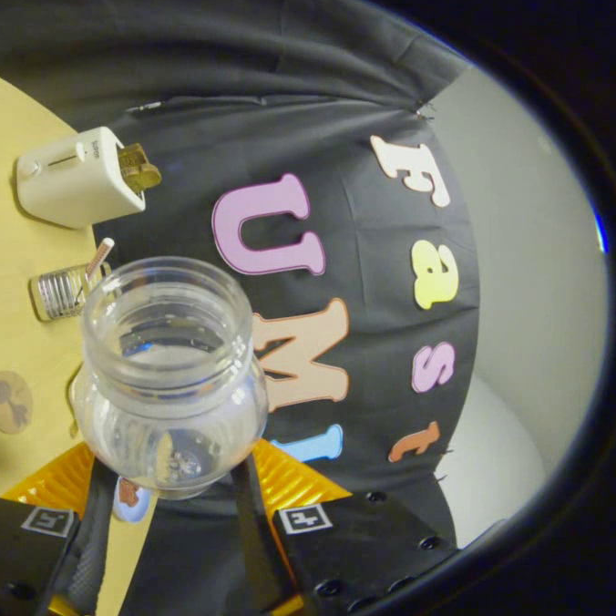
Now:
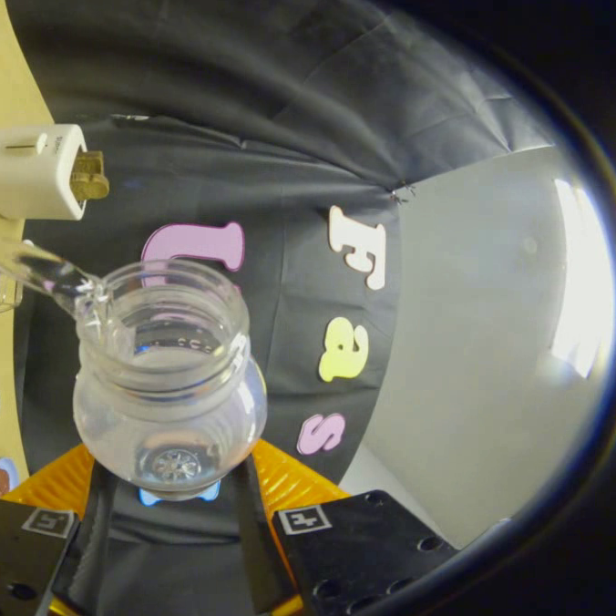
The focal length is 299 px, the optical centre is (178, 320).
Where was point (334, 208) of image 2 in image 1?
[374, 137]
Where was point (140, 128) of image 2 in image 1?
[161, 114]
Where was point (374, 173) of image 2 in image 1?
[391, 98]
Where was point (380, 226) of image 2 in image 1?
[422, 145]
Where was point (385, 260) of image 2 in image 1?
[441, 176]
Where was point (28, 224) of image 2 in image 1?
[96, 228]
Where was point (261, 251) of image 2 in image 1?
[322, 195]
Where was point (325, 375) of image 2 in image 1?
[423, 303]
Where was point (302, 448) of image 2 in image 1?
[417, 385]
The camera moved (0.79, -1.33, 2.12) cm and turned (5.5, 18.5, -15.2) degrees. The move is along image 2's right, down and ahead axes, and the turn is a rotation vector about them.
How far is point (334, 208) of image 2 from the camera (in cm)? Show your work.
Match in image 1: (374, 137)
Lens distortion: too large to triangulate
Depth by eye ≈ 94.2 cm
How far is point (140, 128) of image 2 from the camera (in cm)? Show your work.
Match in image 1: (161, 114)
Lens distortion: too large to triangulate
Depth by eye ≈ 79.3 cm
